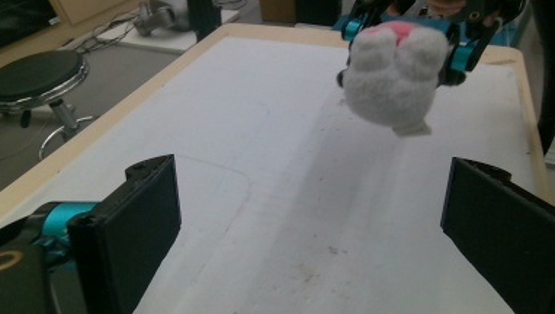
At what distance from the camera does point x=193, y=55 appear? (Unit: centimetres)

Around 62.8 cm

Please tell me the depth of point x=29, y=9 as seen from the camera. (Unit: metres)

Around 2.209 m

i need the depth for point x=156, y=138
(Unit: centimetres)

Around 41.5 cm

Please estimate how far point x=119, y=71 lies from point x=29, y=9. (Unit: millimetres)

Around 922 mm

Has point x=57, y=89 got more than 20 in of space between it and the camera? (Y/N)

Y

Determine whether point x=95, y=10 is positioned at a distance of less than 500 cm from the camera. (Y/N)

Y

